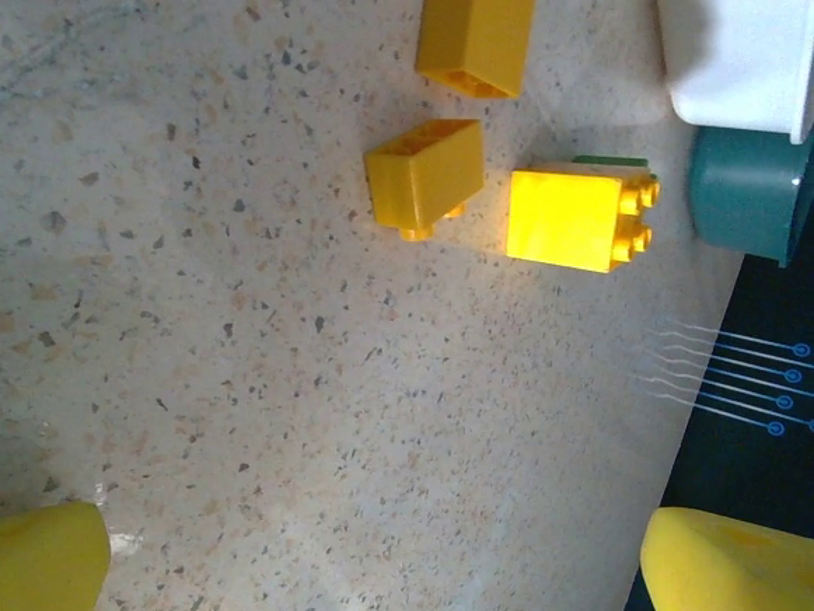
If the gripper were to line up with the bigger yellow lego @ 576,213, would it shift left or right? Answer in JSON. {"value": "right"}
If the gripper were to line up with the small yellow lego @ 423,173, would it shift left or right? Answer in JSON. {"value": "right"}
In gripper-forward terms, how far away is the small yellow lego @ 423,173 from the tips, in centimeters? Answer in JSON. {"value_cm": 6.8}
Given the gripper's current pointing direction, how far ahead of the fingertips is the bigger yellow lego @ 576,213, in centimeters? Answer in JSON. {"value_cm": 11.7}
